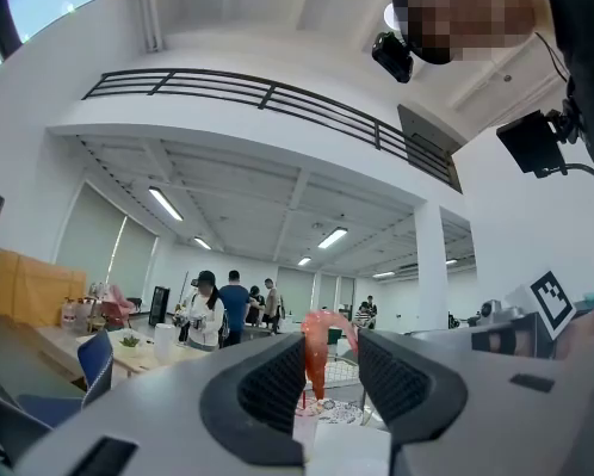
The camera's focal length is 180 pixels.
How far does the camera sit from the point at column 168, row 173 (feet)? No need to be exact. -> Depth: 8 feet.
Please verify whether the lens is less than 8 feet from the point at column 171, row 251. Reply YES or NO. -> NO
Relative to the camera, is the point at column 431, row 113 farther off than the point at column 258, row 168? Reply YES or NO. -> YES
